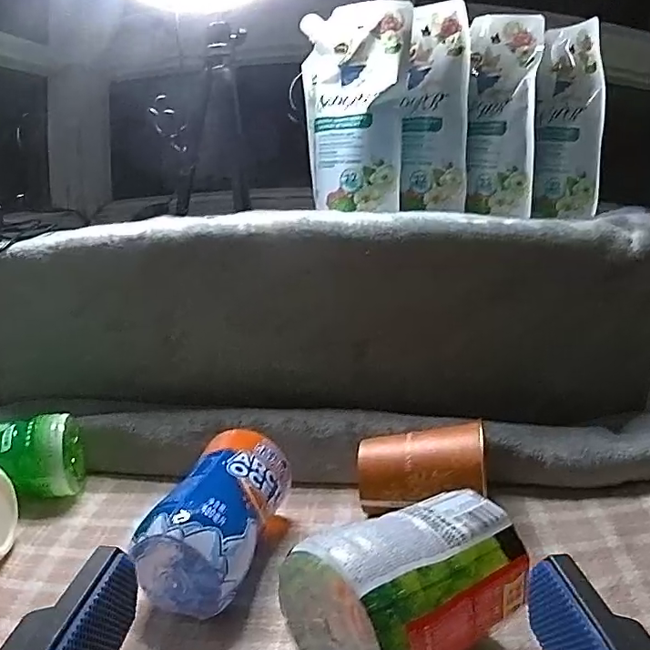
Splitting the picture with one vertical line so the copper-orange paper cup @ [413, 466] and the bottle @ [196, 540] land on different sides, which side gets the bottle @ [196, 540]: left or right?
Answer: left
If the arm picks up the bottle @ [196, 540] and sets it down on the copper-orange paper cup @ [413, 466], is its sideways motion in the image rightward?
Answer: yes
